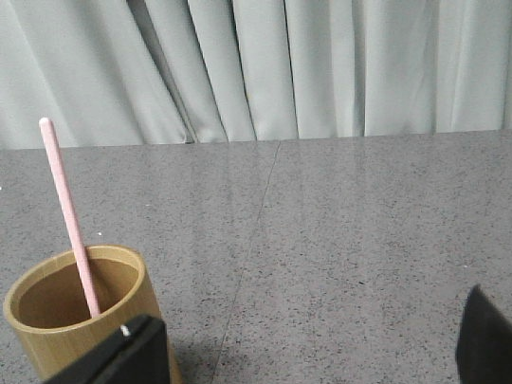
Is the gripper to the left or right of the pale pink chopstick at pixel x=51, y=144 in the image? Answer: Right.
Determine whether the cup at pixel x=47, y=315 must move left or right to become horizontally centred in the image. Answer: Right.
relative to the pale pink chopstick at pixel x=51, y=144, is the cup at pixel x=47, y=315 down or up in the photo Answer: Down.
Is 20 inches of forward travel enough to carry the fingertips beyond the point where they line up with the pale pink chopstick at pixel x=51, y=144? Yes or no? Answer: Yes.
